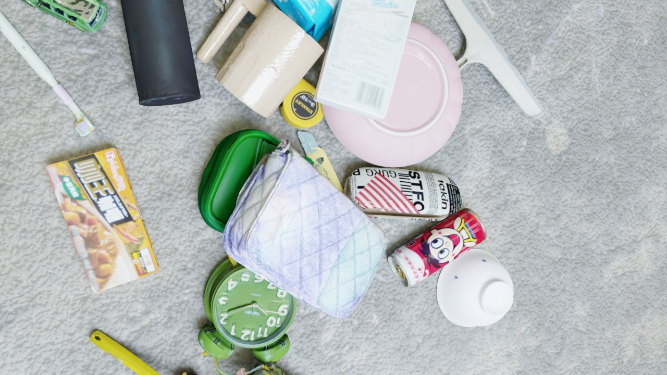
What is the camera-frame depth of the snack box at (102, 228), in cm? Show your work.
Edges: (81, 155), (126, 282)
True size parallel to the image plane: about 15.5 cm
Size in the image = sqrt((126 - 81)^2 + (282 - 155)^2) = 135 px
Focal length: about 480 px
Distance from the camera = focal length * true size / size in the image = 480 * 15.5 / 135 = 55.1 cm
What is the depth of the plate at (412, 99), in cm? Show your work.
Edges: (350, 152), (453, 55)
True size parallel to the image plane: about 17.7 cm
Size in the image = sqrt((453 - 350)^2 + (152 - 55)^2) = 141 px
Distance from the camera = focal length * true size / size in the image = 480 * 17.7 / 141 = 60.3 cm
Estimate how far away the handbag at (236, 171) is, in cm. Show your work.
Edges: (265, 132), (206, 224)
True size parallel to the image plane: about 13.3 cm
Size in the image = sqrt((265 - 206)^2 + (224 - 132)^2) = 109 px
Distance from the camera = focal length * true size / size in the image = 480 * 13.3 / 109 = 58.6 cm
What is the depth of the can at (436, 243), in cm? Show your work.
Edges: (394, 274), (480, 221)
True size parallel to the image plane: about 14.0 cm
Size in the image = sqrt((480 - 394)^2 + (274 - 221)^2) = 101 px
Distance from the camera = focal length * true size / size in the image = 480 * 14.0 / 101 = 66.5 cm
